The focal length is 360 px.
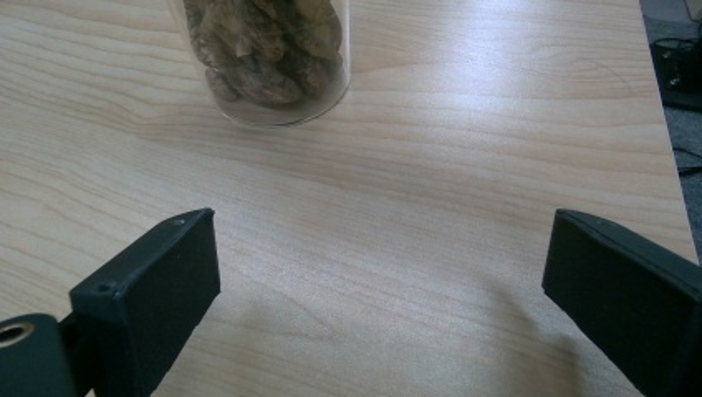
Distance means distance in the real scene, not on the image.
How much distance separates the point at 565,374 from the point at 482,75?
0.124 metres

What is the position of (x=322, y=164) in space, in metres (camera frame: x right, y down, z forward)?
(-0.011, -0.013, 0.137)

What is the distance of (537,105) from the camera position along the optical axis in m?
0.153

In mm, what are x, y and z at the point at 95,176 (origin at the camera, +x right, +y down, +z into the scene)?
(-97, -8, 136)

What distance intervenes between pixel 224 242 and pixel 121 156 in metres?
0.061

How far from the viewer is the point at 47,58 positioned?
6.99 inches

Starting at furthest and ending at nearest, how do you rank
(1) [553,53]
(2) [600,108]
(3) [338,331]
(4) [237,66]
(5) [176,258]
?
(1) [553,53] > (2) [600,108] > (4) [237,66] > (3) [338,331] > (5) [176,258]

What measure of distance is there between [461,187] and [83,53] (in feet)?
0.634

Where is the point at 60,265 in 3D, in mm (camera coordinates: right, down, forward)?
(-94, 22, 116)

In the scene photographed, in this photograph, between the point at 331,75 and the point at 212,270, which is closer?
the point at 212,270

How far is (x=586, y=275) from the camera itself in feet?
0.244

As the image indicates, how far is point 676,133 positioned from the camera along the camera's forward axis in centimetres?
94.4

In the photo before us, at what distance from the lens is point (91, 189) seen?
132 mm

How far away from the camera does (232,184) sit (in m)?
0.132

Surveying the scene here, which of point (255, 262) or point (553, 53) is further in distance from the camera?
point (553, 53)

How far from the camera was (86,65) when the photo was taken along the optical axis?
0.571 ft

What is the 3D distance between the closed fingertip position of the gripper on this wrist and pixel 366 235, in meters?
0.010

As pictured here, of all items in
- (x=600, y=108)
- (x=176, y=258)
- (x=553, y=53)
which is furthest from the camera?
(x=553, y=53)

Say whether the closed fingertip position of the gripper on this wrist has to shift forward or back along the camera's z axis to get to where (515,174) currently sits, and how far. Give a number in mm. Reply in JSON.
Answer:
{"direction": "forward", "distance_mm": 20}

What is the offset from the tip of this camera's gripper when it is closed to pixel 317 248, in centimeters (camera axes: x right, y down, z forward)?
(-2.0, 1.0, 0.5)

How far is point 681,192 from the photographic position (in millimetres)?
128

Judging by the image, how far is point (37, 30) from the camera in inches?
7.53

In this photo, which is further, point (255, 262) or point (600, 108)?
point (600, 108)

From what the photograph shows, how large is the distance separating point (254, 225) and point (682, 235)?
0.467 ft

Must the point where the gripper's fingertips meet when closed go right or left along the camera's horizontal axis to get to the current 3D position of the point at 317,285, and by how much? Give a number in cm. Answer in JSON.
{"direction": "left", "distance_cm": 1.9}

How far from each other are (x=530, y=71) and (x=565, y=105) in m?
0.024

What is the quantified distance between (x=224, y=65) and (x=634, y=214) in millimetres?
153
